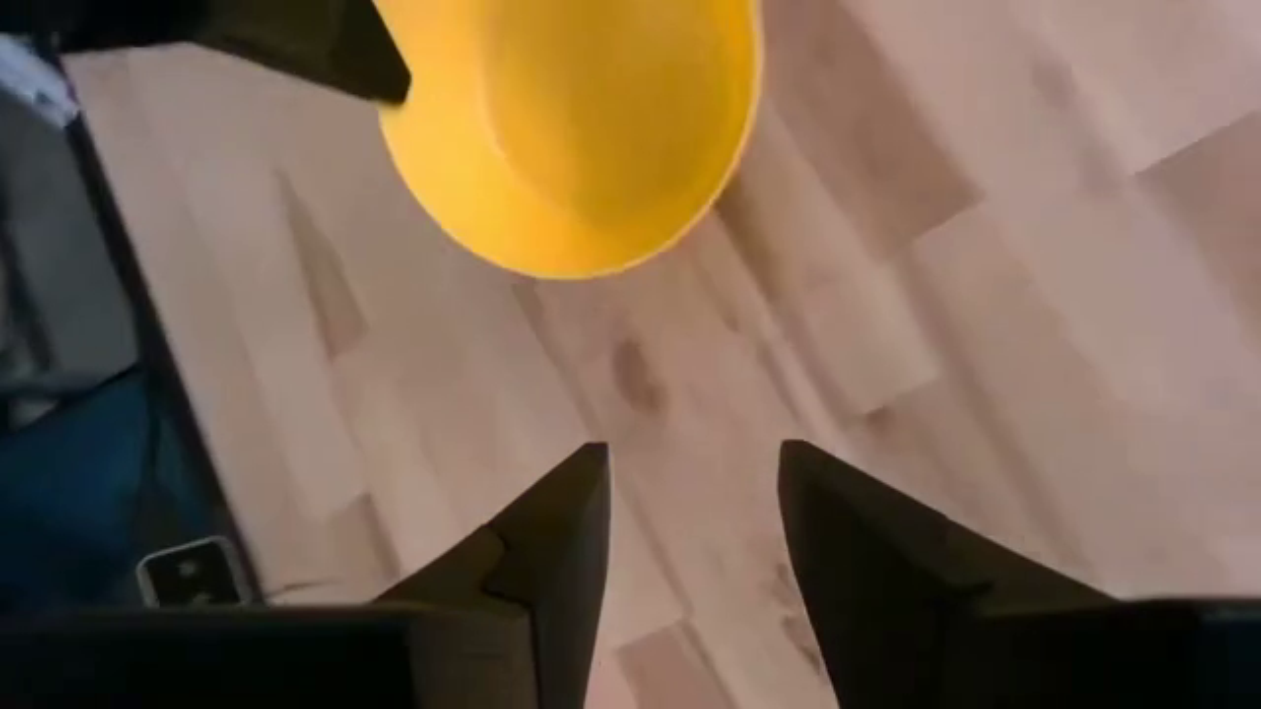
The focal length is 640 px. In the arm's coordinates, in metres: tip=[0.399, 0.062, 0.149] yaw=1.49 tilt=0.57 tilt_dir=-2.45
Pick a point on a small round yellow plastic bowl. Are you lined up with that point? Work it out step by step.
Small round yellow plastic bowl: at (566, 130)
Going straight down, the gripper lands at: (834, 420)
Offset right in the image ≈ -0.081 m
Offset up in the image ≈ 0.104 m
Image right, in the arm's axes = (cos(yaw), sin(yaw)) = (cos(1.49), sin(1.49)) = (0.081, 0.997)
Image up, in the arm's axes = (-sin(yaw), cos(yaw)) = (-0.997, 0.081)
Move = offset right · image right + offset up · image up = -0.081 · (0.081, 0.997) + 0.104 · (-0.997, 0.081) = (-0.110, -0.072) m
Goal = tip + move = (0.399, 0.062) + (-0.110, -0.072) = (0.289, -0.010) m
Length of the move = √((-0.110)² + (-0.072)²) = 0.131 m
Lined up (within 0.02 m)? 0.131 ≥ 0.02, so no
